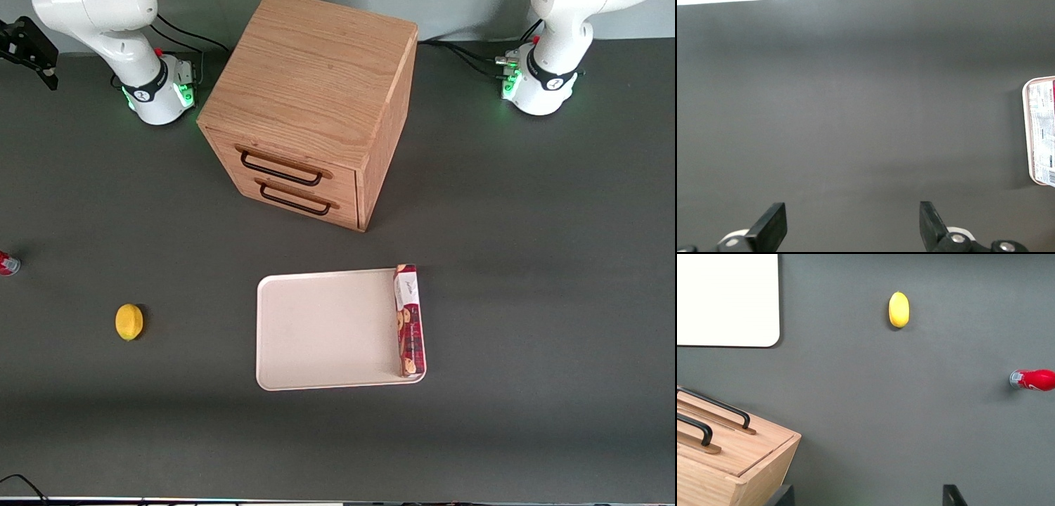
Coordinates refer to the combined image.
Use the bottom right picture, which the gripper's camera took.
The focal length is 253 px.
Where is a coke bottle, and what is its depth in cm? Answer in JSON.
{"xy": [1043, 380], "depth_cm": 56.0}
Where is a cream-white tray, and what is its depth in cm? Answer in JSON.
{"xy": [722, 294], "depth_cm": 60.7}
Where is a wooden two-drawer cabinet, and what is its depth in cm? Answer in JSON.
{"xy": [722, 461], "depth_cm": 37.4}
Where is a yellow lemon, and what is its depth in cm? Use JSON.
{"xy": [899, 308], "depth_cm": 60.1}
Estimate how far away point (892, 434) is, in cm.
68.0
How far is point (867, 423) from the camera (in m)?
0.672
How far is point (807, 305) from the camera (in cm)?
62.6
